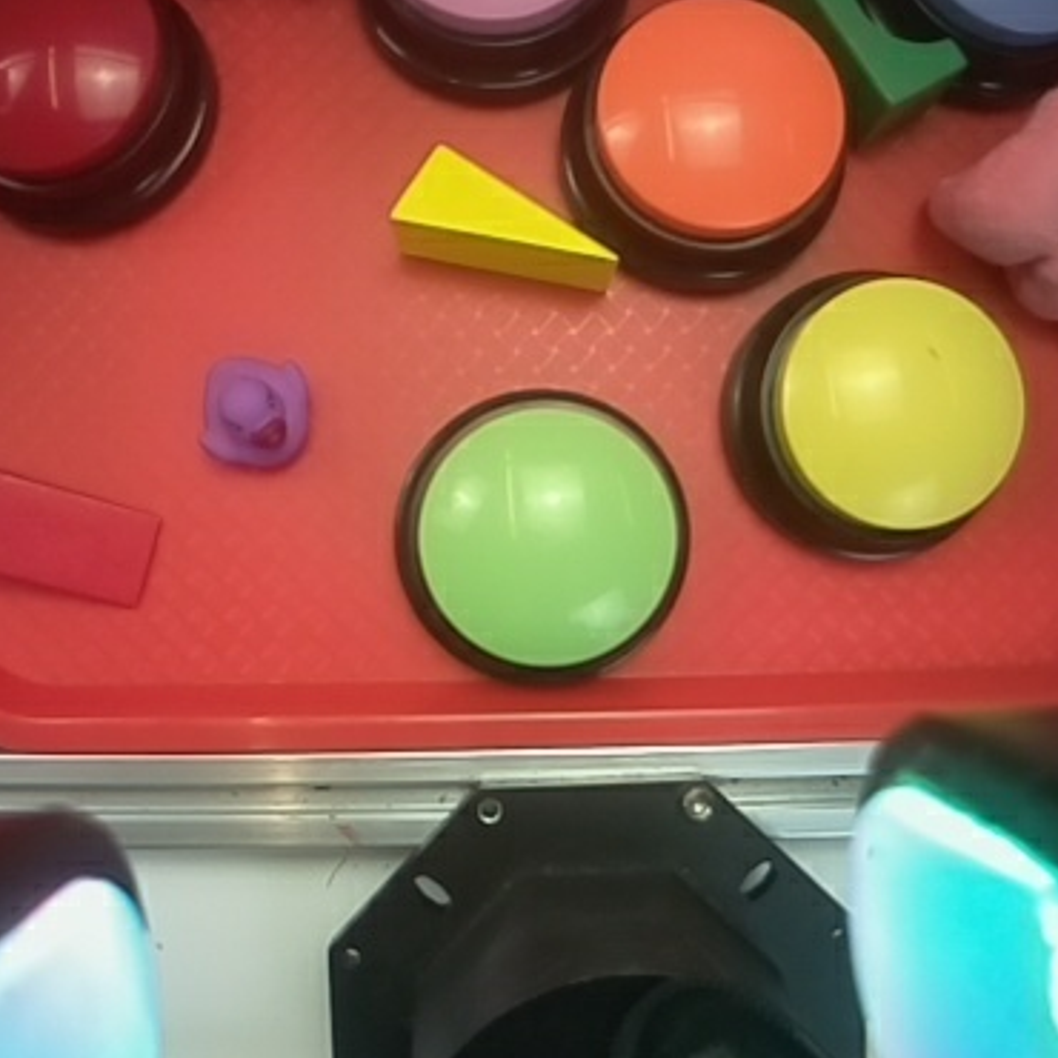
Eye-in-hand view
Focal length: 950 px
In reality, the purple duck is 3.1 centimetres wide.
The camera is separated from the purple duck by 26.4 centimetres.
